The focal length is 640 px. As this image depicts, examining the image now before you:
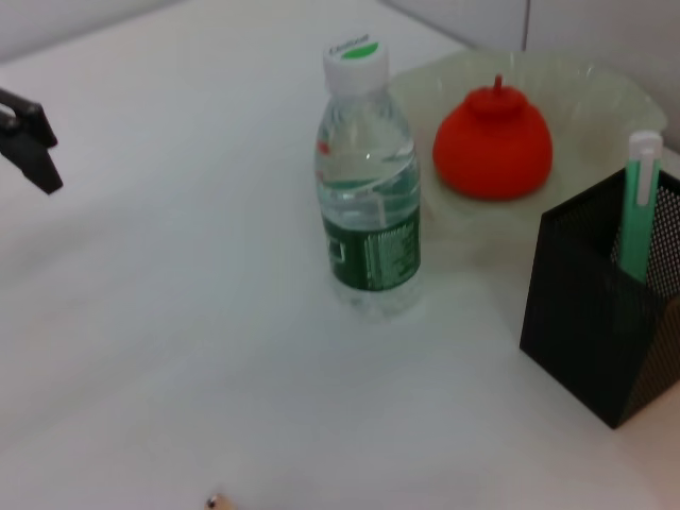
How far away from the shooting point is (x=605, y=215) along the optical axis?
0.345m

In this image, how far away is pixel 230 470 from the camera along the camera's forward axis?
0.353 meters

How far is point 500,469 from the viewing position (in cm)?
33.9

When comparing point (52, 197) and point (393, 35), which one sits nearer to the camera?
point (52, 197)

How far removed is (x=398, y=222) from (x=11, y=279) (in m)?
0.301

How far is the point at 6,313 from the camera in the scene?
0.453m

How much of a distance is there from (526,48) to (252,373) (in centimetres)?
40.0

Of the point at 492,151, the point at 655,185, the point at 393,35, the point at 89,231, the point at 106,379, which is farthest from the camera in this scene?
the point at 393,35

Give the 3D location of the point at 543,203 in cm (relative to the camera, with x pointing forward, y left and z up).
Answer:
(47.6, -14.5, 3.9)

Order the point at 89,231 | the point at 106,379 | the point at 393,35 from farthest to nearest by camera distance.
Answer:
the point at 393,35 > the point at 89,231 > the point at 106,379

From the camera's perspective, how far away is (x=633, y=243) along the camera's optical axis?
0.348 metres

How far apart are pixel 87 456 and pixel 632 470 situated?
0.967ft

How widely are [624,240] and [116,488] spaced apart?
0.305m

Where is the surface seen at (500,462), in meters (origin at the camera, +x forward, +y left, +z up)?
(0.342, -0.081, -0.109)

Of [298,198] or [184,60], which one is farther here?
[184,60]

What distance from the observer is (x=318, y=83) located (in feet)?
2.095

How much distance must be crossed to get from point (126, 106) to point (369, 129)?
39.4cm

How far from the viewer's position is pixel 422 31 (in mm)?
693

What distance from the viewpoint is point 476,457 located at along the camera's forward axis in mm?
345

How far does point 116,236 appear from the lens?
50.1 cm

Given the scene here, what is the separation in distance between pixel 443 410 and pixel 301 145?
0.949ft

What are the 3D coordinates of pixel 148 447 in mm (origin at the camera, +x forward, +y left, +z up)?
(367, 113, -108)

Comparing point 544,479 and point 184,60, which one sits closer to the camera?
point 544,479
